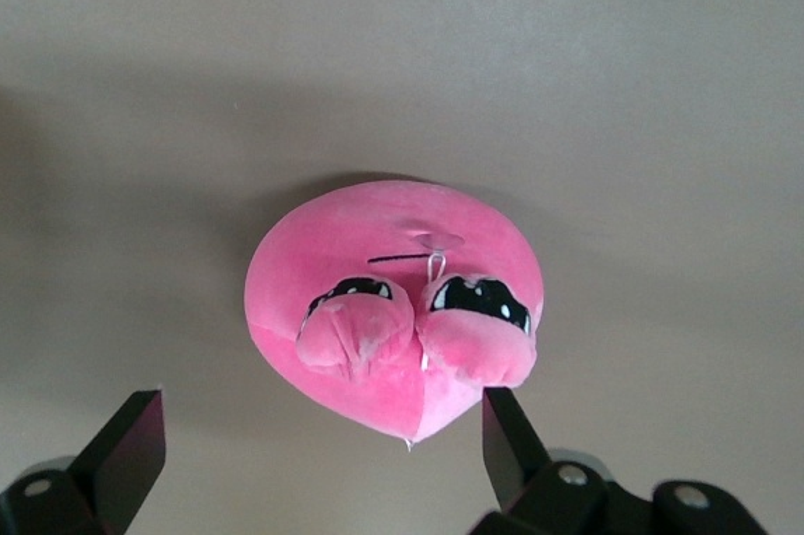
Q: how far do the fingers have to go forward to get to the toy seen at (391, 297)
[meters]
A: Around 0.079 m to go.
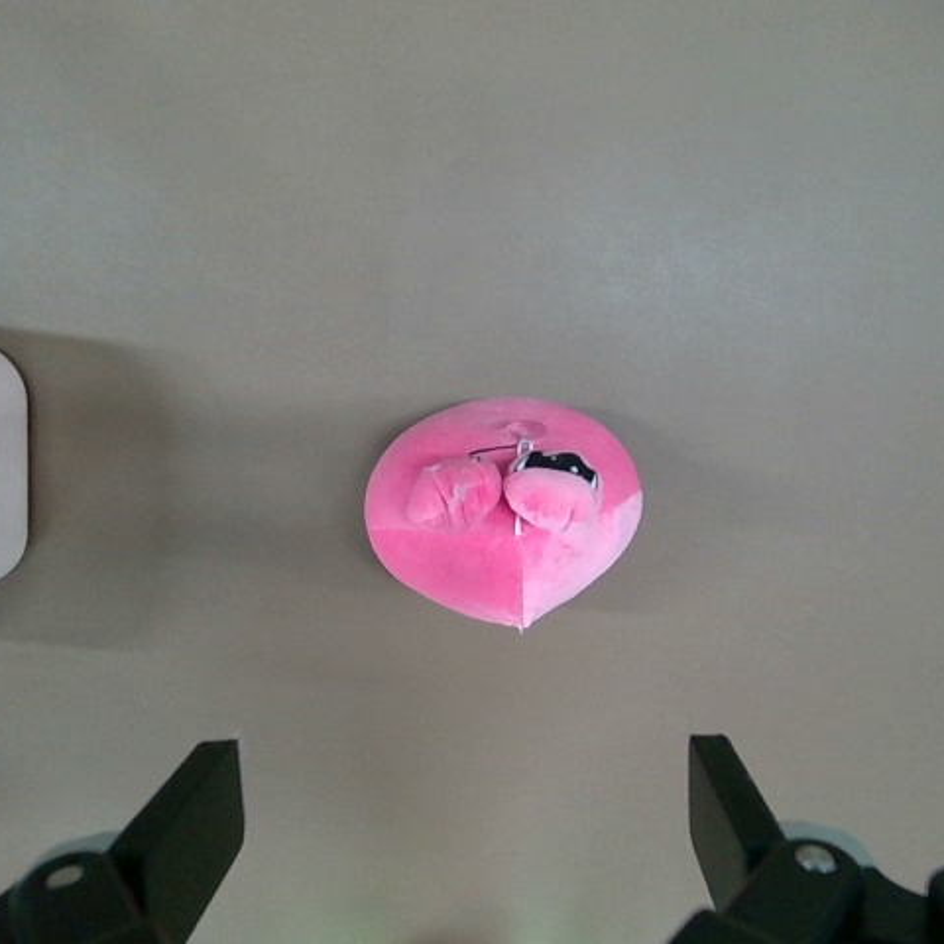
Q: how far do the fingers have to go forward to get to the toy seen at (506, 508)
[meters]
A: Around 0.281 m to go.
